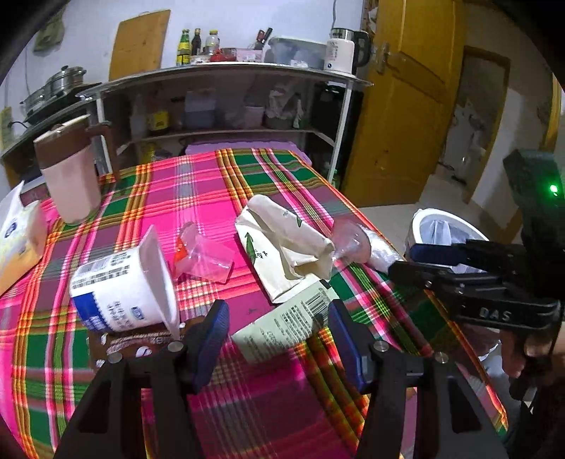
**Estimate depth: the crumpled white paper bag @ (x=283, y=247). Use m. No need to be exact.**
Approximately 0.17 meters.

**So which is further, the tipped white yogurt cup @ (x=120, y=286) or the yellow door @ (x=406, y=117)?**
The yellow door.

**Camera-to-pale green flat pack @ (x=283, y=328) range in m? No need to be exact.**
Approximately 0.13 meters.

**Along the optical axis, what's the offset from the brown wrapper @ (x=134, y=341) to the plaid tablecloth @ (x=198, y=198) in m? No need to be exact.**
Approximately 0.15 meters.

**Estimate the distance that separates the crumpled white paper bag @ (x=283, y=247) and the plaid tablecloth @ (x=198, y=198). Use m. No need to be exact.**
Approximately 0.15 meters.

